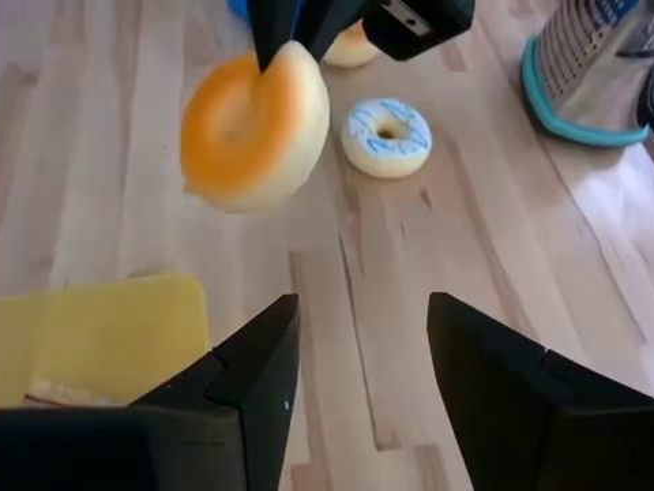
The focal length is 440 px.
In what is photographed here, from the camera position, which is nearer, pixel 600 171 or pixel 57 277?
pixel 57 277

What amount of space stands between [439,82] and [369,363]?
315 mm

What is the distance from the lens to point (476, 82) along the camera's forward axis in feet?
1.575

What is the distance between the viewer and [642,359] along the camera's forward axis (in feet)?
1.121

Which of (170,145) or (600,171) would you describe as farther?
(600,171)

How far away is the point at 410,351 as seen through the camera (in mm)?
328

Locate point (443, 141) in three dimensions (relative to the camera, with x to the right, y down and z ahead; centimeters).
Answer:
(11.4, -10.2, 43.3)

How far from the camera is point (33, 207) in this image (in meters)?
0.356

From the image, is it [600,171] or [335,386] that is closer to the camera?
[335,386]

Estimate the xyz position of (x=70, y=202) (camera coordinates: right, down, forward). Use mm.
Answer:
(-210, -35, 362)

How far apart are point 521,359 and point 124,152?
0.396 meters

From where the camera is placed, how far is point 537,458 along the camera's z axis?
0.203 ft

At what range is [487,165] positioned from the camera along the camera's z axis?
0.423m

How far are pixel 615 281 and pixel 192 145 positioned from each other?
0.360 m

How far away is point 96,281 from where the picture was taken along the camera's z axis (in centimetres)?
33.1

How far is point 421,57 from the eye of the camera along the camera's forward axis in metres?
0.491

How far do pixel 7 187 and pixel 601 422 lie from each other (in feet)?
1.424
